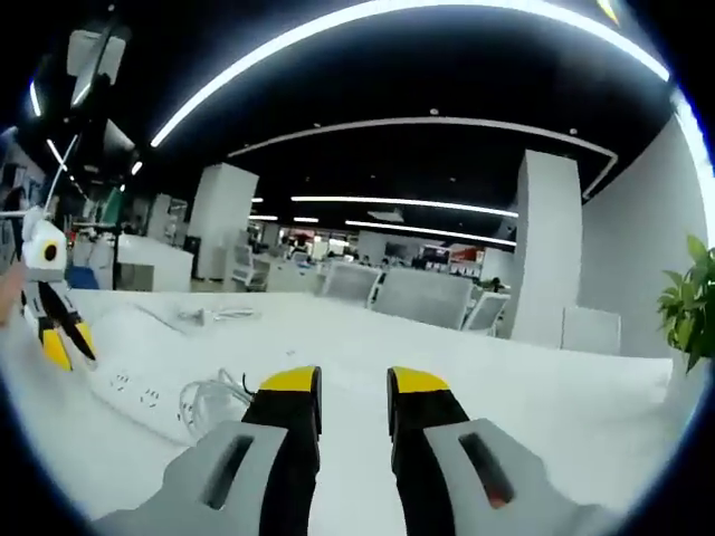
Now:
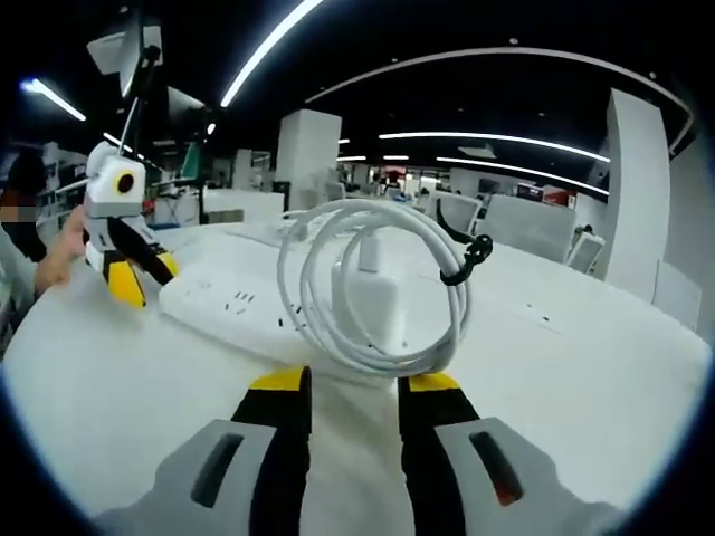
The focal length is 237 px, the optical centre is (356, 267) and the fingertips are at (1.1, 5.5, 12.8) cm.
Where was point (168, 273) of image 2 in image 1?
[86, 346]
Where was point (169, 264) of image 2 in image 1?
[87, 338]
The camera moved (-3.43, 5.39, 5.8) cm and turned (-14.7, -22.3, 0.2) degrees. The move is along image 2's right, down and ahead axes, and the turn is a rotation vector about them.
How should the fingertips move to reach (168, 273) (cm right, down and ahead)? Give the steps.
In image 1: (86, 346)
Lens distortion: too large to triangulate
Estimated depth: about 18.4 cm
Right of the camera: about -19.2 cm
Down from the camera: about 0.6 cm
From the fingertips = (right, down, depth) - fingertips = (-19.2, 0.6, 18.4) - (1.1, 5.5, 12.8) = (-20.3, -4.9, 5.6) cm
Between the fingers? no
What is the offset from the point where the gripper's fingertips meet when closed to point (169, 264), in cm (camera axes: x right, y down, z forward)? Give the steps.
In image 1: (87, 338)
Lens distortion: too large to triangulate
Estimated depth: about 18.7 cm
Right of the camera: about -19.3 cm
Down from the camera: about -0.3 cm
From the fingertips = (right, down, depth) - fingertips = (-19.3, -0.3, 18.7) - (1.1, 5.5, 12.8) = (-20.4, -5.8, 5.9) cm
Between the fingers? no
